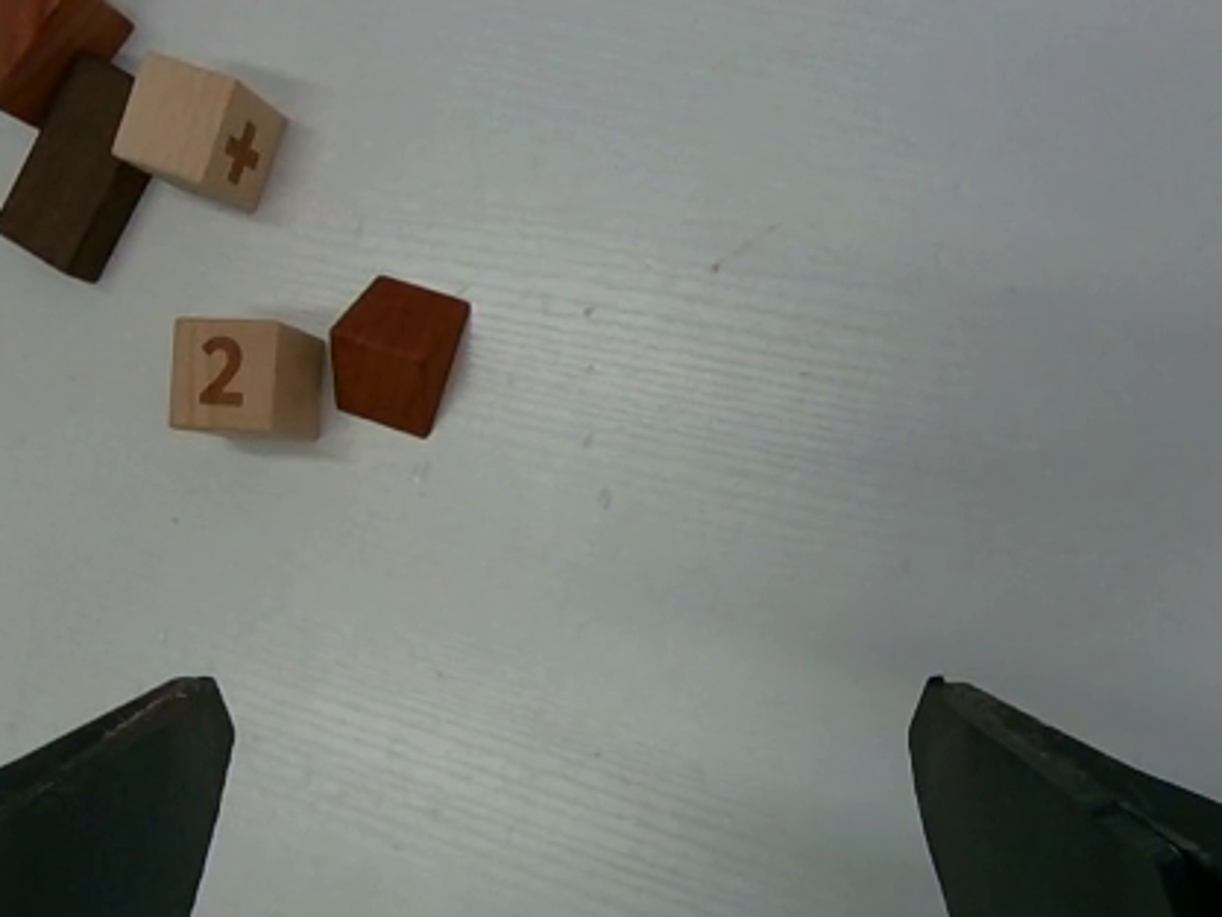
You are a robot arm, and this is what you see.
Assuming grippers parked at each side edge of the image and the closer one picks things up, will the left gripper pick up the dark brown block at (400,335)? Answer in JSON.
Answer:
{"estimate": "yes"}
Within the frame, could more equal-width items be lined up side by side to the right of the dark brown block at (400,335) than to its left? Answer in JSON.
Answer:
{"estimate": "yes"}
